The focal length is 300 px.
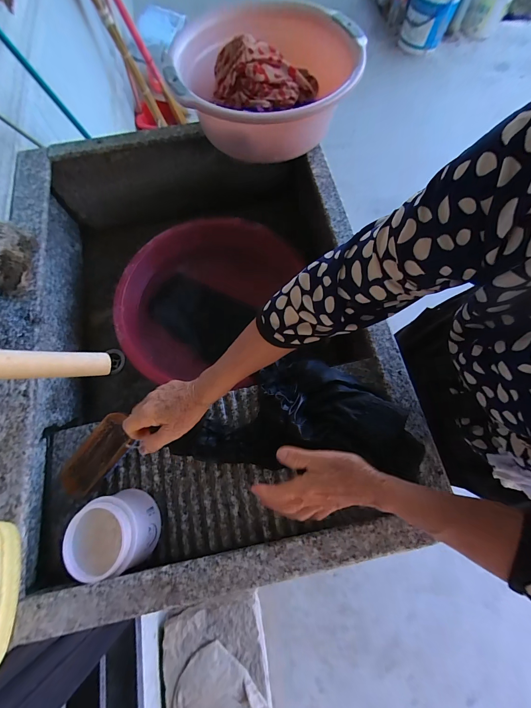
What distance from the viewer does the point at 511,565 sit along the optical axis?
10.26 inches

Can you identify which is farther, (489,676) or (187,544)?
(489,676)

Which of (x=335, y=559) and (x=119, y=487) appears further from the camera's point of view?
(x=119, y=487)

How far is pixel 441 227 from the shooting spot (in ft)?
0.65

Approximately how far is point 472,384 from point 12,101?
3.009 ft

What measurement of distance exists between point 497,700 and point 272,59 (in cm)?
175.4

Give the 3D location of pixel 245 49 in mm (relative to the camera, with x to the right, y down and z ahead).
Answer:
(-32, -491, 462)

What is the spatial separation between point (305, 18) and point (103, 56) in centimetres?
104.5

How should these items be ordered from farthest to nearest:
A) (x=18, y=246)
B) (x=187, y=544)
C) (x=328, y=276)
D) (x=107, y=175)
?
1. (x=107, y=175)
2. (x=18, y=246)
3. (x=187, y=544)
4. (x=328, y=276)

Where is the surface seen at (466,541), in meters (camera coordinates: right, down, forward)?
(0.181, 0.169, 0.277)

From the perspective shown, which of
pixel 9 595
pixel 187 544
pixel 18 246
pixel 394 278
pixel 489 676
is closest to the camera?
pixel 394 278

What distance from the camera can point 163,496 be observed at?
1.494 ft

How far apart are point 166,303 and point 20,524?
16.19 inches

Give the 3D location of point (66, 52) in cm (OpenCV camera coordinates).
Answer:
(-66.8, -101.6, 95.7)

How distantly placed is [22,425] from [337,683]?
1.15 meters

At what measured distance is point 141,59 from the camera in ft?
4.46

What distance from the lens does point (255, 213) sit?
2.611 ft

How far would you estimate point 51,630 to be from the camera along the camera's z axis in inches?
13.42

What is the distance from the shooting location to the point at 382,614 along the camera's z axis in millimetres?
969

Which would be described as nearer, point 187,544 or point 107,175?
point 187,544

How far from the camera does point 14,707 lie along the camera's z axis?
387mm

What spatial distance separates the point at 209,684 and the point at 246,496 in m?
0.76

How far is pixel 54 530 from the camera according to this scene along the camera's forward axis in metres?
0.47
